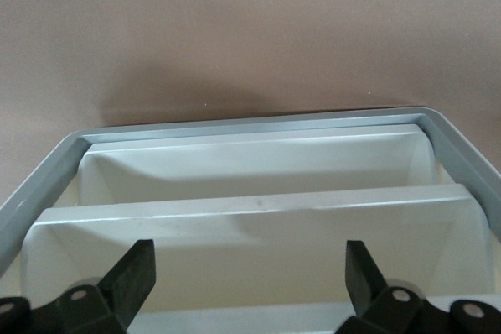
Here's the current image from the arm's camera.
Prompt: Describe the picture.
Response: A robot's black gripper is over white plastic compartments or drawers inside a grey frame, against a brownish surface.

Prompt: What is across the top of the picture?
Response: It is a plain brownish surface.

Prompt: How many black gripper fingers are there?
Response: There are two black gripper fingers.

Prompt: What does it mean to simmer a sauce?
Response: Cook it gently just below boiling.

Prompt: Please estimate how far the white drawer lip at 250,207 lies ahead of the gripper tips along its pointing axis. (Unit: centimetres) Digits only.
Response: 1.9

